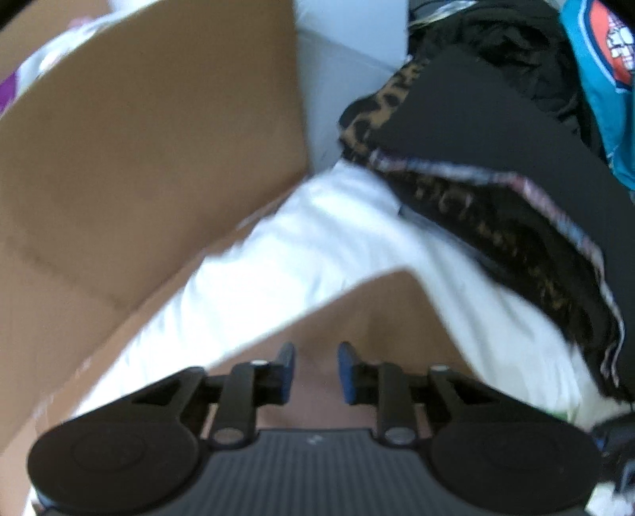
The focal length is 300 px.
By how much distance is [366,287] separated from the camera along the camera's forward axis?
0.671 feet

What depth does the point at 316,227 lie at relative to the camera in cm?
23.7

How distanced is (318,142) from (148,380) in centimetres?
27.4

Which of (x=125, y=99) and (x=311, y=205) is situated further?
(x=311, y=205)

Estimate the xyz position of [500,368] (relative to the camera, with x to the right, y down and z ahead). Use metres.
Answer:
(0.132, 0.065, 0.165)

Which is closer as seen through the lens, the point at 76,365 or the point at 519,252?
the point at 519,252

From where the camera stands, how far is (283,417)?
17.3 cm

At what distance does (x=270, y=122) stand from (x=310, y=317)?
0.492 feet

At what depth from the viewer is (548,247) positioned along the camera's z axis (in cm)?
11.9

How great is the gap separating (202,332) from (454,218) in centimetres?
21.0

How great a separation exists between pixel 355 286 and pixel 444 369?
0.121 m

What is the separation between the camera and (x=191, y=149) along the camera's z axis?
0.565ft

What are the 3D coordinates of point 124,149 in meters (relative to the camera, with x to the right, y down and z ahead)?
(-0.111, -0.075, 0.135)

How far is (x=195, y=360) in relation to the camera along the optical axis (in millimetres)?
200

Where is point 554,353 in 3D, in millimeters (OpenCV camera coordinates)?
(182, 59, 157)

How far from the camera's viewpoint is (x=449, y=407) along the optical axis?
65mm

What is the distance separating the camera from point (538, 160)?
0.122m

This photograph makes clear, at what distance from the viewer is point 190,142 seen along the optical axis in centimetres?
16.7

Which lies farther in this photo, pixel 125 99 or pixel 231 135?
pixel 231 135

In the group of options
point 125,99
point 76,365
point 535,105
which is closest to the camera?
point 125,99

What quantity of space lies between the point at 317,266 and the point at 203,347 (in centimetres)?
10.6

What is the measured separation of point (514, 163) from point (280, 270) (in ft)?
0.576

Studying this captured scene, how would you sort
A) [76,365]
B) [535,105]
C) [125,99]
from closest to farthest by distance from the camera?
[125,99]
[535,105]
[76,365]
